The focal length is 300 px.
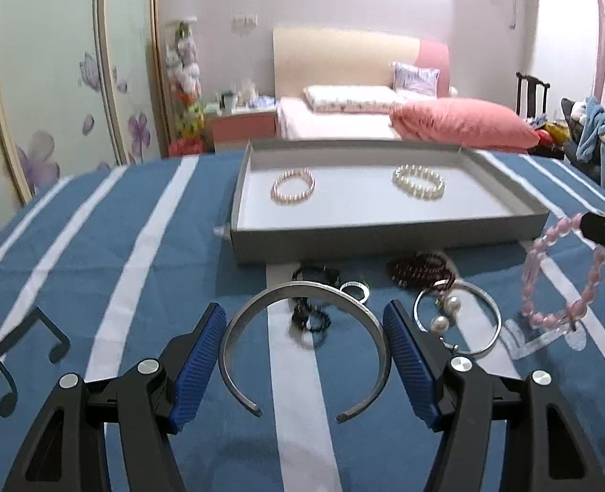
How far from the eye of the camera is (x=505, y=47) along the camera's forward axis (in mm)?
1879

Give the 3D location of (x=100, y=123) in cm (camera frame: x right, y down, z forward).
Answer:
(-98.4, -57.7, 109.5)

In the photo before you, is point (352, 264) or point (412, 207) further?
point (412, 207)

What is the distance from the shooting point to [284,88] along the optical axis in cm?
195.2

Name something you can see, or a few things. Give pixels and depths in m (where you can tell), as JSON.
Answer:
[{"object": "black bead strand", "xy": [311, 318]}, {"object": "open-ended silver metal cuff bangle", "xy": [303, 346]}, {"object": "chunkier white pearl bracelet", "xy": [418, 181]}, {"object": "small ring", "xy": [354, 290]}, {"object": "blue-and-white striped cloth", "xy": [66, 255], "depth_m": 0.238}, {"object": "shallow grey cardboard tray", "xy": [254, 170]}]

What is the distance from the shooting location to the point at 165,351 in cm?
8.0

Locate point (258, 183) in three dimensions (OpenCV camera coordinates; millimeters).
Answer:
(-52, -74, 344)

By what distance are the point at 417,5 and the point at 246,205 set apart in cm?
253.5

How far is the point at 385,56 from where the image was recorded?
1870mm

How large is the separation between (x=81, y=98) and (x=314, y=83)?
5.267 feet

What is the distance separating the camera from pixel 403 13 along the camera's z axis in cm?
170.8

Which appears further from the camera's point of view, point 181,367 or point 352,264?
point 352,264

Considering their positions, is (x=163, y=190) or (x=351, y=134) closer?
(x=163, y=190)

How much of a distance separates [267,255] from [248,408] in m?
0.137

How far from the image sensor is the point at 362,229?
0.715 feet

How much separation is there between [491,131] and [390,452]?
1.424 meters

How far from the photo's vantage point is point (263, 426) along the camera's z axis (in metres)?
0.135

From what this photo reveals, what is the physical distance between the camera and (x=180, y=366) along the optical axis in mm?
74
